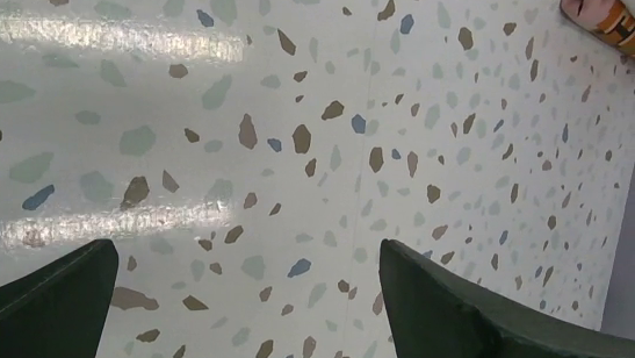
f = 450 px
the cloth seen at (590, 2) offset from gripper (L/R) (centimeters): right by 30.5
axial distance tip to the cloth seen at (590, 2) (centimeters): 31.1
